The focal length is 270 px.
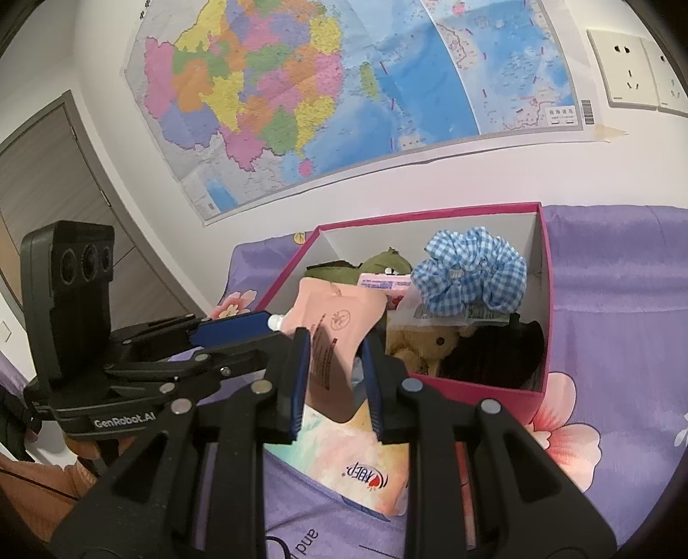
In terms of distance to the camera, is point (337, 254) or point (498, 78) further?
point (337, 254)

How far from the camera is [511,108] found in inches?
7.41

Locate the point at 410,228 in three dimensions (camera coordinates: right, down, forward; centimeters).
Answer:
(8.3, -4.9, 28.1)

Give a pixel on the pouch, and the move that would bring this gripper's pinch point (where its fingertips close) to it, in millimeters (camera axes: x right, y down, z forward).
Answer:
[336,331], offset (-1, -9, -10)

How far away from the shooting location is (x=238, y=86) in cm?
34.2

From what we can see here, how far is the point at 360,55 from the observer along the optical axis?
0.233 m

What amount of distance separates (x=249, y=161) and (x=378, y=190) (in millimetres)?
261

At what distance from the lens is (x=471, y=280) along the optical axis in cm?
16.8

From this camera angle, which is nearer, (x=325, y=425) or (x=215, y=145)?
(x=325, y=425)

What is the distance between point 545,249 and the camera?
16.3 centimetres

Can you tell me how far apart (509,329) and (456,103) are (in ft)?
0.769

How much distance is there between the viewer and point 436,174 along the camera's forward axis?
298mm

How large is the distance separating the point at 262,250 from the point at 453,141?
46.1 cm

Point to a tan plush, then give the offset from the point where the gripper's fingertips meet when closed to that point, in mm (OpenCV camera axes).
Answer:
(426, 346), offset (69, 20, 59)

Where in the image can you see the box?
[544, 301]

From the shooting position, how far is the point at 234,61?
1.004ft

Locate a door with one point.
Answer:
[47, 181]

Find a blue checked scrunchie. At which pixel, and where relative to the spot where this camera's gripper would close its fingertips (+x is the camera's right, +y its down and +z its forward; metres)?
(471, 269), offset (0.094, -0.039, 0.038)

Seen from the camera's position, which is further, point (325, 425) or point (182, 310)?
point (182, 310)

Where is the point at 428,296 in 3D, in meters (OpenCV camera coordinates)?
(0.065, 0.017, 0.176)

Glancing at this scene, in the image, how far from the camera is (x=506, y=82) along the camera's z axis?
17.3 cm

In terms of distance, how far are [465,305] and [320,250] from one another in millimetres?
227
